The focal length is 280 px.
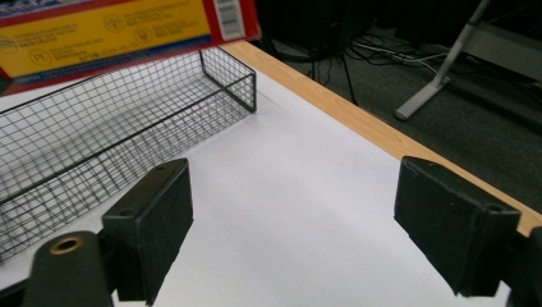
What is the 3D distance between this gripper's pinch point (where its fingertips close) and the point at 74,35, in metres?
0.192

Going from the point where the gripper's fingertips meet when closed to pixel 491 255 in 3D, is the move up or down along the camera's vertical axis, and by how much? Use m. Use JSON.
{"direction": "down", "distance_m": 0.017}

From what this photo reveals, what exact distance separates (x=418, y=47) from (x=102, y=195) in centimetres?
212.3

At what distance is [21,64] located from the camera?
19.7 centimetres

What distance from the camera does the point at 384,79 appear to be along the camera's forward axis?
165.8 cm

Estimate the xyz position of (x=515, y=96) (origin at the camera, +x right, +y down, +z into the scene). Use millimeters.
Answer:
(1407, -325, 1583)

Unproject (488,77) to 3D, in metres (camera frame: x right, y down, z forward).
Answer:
(1.340, -0.466, 1.692)

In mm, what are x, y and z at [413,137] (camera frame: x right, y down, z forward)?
(697, -77, 1351)

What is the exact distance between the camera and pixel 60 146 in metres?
0.395

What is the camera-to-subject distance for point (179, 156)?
0.391 metres

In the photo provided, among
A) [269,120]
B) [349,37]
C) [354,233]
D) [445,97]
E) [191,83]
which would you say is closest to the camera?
[354,233]

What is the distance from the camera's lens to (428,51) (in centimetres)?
186.3

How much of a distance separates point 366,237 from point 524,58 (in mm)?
1487

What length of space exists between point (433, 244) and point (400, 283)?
26.2cm

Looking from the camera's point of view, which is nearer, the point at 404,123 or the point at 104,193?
the point at 104,193

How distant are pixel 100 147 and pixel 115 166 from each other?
4.8cm

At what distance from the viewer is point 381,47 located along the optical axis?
1.863m

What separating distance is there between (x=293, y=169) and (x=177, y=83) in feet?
0.881

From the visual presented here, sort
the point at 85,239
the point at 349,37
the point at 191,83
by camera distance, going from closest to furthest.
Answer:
the point at 85,239, the point at 191,83, the point at 349,37

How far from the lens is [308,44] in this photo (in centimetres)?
174.4

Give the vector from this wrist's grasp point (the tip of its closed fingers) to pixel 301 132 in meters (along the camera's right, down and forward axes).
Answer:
(0.038, -0.039, 0.317)

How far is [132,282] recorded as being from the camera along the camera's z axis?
0.065 metres

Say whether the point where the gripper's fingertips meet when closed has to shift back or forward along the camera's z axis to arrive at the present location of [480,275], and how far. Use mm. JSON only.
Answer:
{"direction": "back", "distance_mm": 46}

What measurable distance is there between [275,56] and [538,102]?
4.967ft

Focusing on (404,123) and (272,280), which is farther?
(404,123)

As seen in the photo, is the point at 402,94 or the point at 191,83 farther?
the point at 402,94

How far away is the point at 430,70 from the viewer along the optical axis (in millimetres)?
1740
